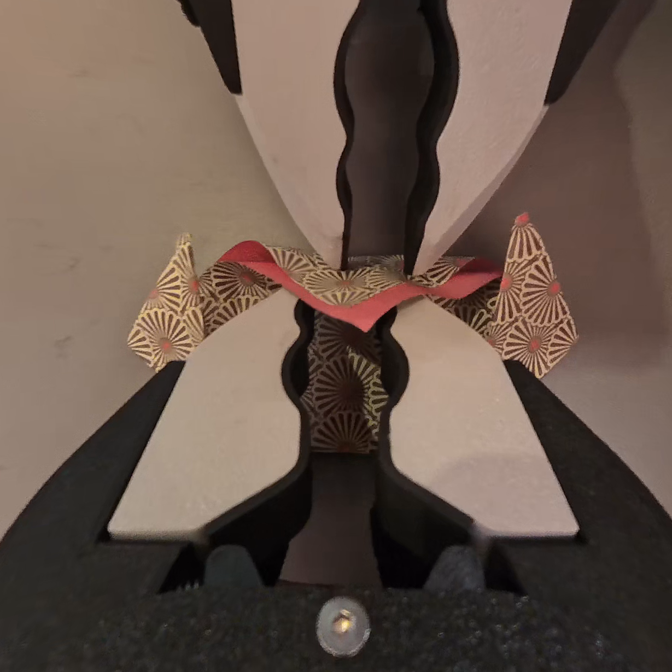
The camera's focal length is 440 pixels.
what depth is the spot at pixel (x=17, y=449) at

Around 5.8 inches.

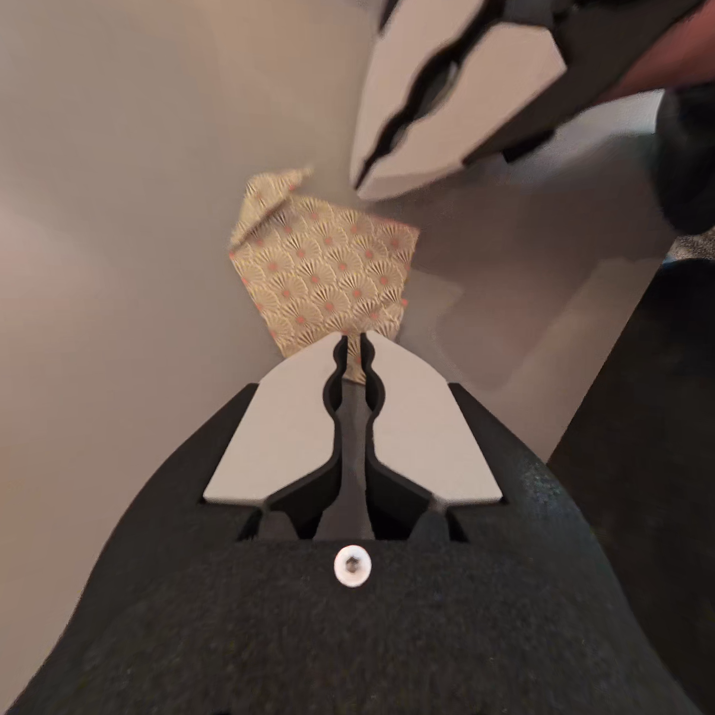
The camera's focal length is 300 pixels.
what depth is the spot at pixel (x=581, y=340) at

Around 7.2 inches.

